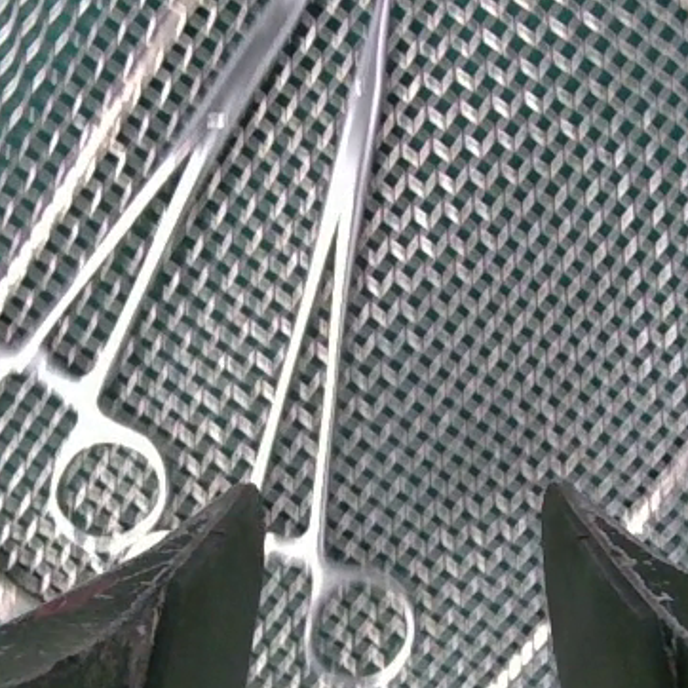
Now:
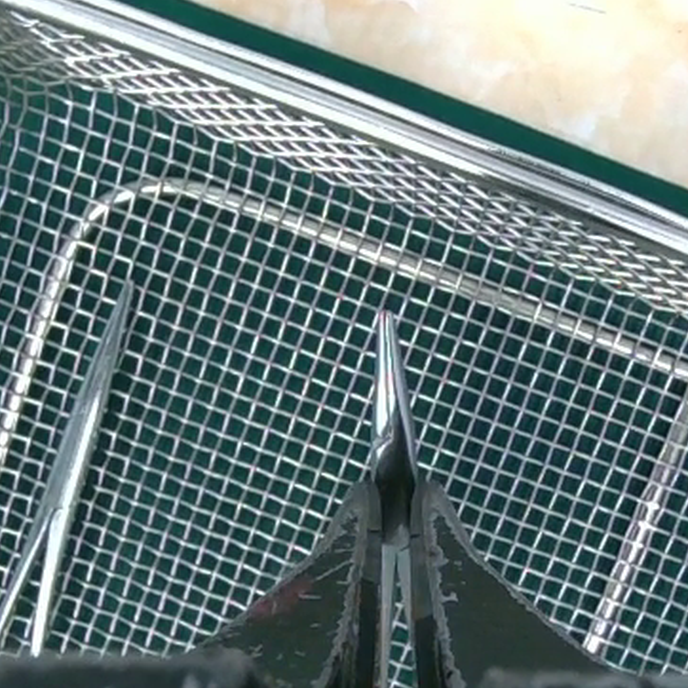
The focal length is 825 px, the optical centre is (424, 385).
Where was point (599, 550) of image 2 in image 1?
out of view
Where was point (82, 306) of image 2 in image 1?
out of view
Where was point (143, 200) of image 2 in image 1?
out of view
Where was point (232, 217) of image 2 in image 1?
out of view
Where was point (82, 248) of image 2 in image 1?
out of view
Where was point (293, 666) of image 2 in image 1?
on the gripper
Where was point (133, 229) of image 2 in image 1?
out of view
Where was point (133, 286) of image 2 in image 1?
out of view
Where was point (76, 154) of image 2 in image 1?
out of view
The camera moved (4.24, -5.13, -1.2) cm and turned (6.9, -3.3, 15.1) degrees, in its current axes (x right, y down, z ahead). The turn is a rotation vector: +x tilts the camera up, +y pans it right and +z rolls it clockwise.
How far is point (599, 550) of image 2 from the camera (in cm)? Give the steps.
Match in image 1: out of view, so can't triangulate
Depth by eye ≈ 19.9 cm
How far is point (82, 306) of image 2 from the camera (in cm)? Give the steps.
Match in image 1: out of view, so can't triangulate
Depth by eye ≈ 20.1 cm
